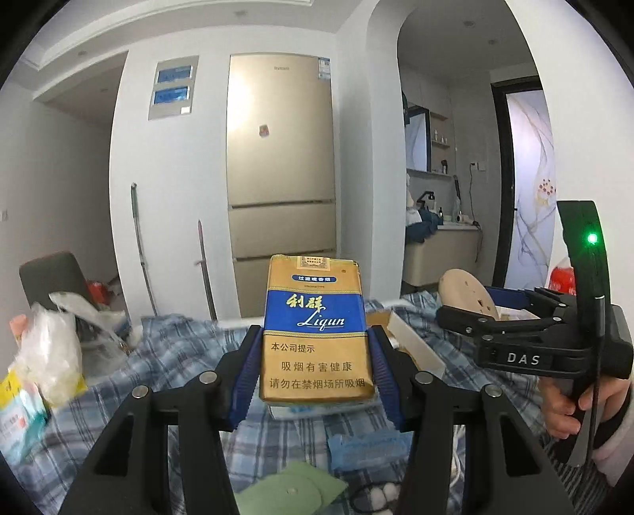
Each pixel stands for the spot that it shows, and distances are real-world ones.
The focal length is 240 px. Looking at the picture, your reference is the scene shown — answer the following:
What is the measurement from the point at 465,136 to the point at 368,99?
1.267 metres

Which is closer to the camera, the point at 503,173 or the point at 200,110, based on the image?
the point at 200,110

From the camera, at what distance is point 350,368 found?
0.104m

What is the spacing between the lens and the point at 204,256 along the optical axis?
4.056 ft

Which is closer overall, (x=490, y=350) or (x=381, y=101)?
(x=490, y=350)

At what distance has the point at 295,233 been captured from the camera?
1166 millimetres

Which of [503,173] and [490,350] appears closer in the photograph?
[490,350]

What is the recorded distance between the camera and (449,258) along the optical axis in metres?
1.592

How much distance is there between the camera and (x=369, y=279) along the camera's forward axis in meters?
1.484

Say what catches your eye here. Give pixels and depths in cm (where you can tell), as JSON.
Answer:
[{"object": "plaid cloth", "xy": [182, 357], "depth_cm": 33.2}, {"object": "box", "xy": [412, 345], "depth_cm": 37.3}, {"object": "disc", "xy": [468, 291], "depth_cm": 19.2}, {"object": "green pouch", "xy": [289, 491]}]

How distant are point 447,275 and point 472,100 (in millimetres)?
2454

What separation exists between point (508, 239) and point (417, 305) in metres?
1.706

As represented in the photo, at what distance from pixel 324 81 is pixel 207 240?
1217mm

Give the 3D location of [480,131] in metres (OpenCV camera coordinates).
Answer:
(1.476, -1.225, 1.566)

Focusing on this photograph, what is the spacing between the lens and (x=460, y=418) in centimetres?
5.8

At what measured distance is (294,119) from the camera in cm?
101.1

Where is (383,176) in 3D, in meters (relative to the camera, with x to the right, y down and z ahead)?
(0.388, -0.529, 1.308)

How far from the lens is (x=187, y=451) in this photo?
0.136 ft
